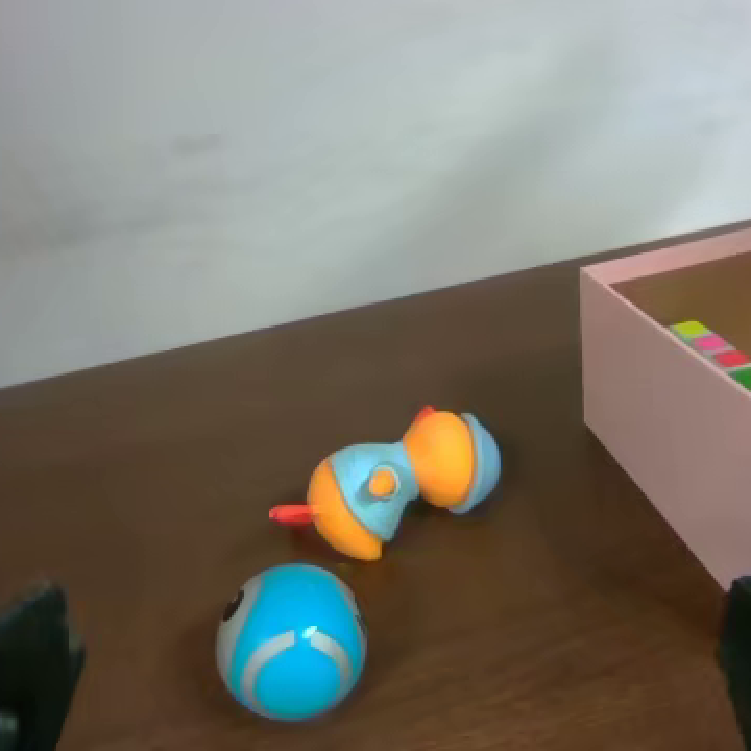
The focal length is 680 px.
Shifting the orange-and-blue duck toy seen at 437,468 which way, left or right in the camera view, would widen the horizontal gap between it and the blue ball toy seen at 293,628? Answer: right
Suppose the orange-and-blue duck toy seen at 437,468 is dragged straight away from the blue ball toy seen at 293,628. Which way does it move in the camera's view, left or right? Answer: right
